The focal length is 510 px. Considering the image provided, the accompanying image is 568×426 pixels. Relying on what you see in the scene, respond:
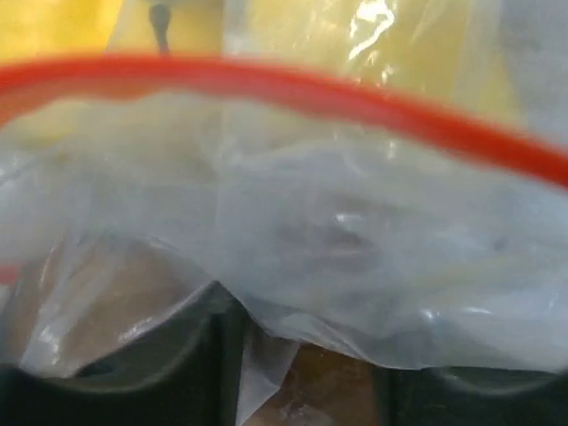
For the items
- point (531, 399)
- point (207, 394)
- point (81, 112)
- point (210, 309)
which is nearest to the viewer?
point (531, 399)

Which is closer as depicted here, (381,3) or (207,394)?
(207,394)

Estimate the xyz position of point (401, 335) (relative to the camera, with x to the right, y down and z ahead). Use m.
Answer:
(0.022, 0.023, 0.094)

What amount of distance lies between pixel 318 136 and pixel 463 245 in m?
0.048

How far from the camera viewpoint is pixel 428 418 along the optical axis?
0.066 meters

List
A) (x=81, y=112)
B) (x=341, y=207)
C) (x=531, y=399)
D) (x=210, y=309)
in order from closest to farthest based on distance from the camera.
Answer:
(x=531, y=399)
(x=210, y=309)
(x=341, y=207)
(x=81, y=112)

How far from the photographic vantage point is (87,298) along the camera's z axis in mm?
145

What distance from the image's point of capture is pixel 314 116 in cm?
13.5

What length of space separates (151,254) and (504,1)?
0.125m

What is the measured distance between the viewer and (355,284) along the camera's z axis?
126mm

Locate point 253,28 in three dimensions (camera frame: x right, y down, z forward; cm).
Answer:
(-0.8, -5.0, 13.7)

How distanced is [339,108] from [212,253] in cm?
5.1

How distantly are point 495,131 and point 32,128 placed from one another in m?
0.134

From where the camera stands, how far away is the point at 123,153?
14.3 centimetres

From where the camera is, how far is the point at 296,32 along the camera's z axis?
0.135 metres

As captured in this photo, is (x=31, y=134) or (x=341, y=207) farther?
(x=31, y=134)

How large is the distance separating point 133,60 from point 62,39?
0.91 inches

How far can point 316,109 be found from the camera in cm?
13.5

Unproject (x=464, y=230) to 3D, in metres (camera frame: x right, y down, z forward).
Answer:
(0.048, 0.005, 0.132)

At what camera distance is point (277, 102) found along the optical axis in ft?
0.442

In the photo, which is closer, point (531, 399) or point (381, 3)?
point (531, 399)

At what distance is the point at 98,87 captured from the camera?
0.146 meters

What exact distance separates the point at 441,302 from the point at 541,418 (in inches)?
3.78
